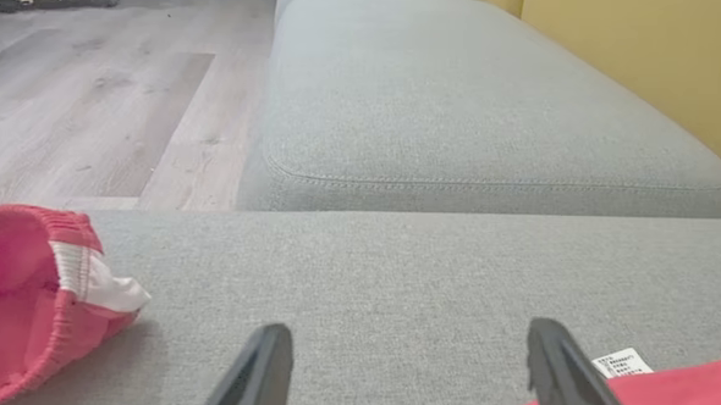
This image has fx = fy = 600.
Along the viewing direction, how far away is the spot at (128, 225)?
41.8cm
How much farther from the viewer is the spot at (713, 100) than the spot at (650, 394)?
53.3cm
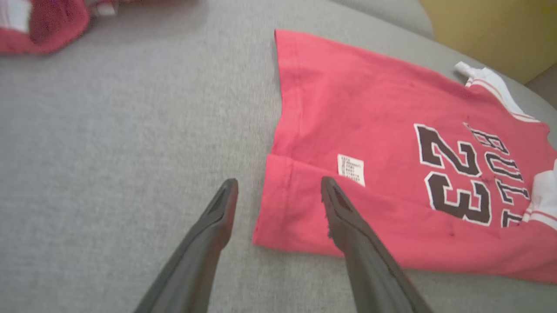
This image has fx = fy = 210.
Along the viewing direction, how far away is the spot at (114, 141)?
14.0cm
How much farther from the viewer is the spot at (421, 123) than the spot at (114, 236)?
10.3cm
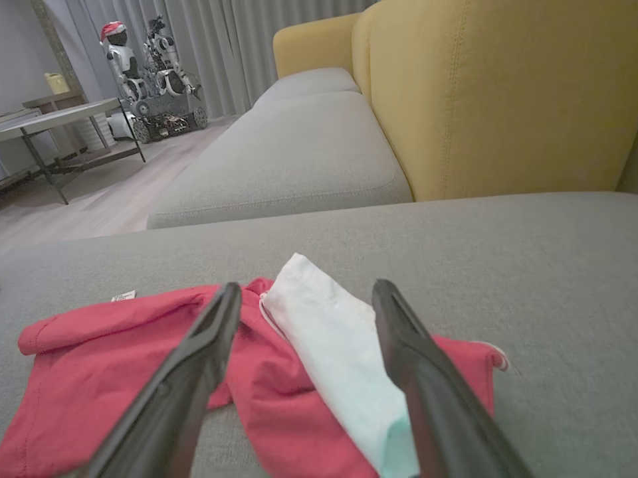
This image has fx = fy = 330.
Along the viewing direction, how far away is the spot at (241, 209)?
64.2cm
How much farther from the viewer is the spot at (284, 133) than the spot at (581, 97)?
45.9cm
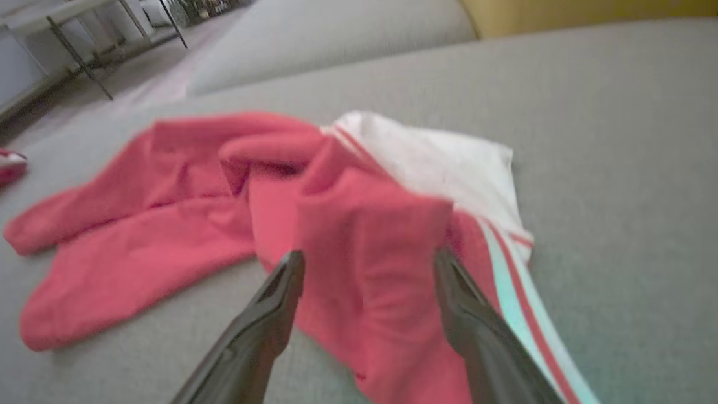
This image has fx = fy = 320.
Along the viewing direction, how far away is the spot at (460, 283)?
8.9cm
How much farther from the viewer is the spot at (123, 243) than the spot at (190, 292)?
2.8cm
